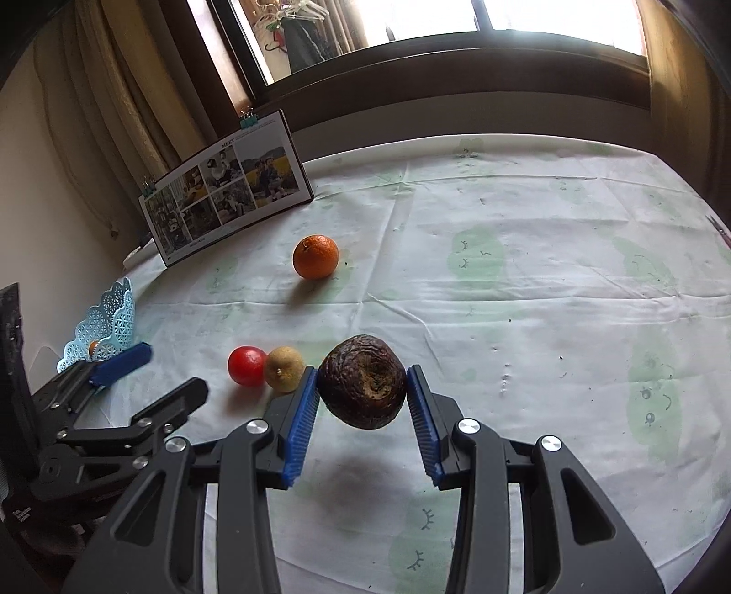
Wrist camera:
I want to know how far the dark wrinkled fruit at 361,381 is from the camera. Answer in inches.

The depth is 4.2 in.

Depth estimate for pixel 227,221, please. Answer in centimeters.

Depth: 37.6 cm.

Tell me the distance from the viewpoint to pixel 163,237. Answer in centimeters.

About 38.1 cm from the camera.

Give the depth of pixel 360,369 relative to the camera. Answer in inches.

Around 4.3 in.

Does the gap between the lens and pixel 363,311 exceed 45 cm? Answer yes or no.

no

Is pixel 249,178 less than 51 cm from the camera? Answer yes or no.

yes

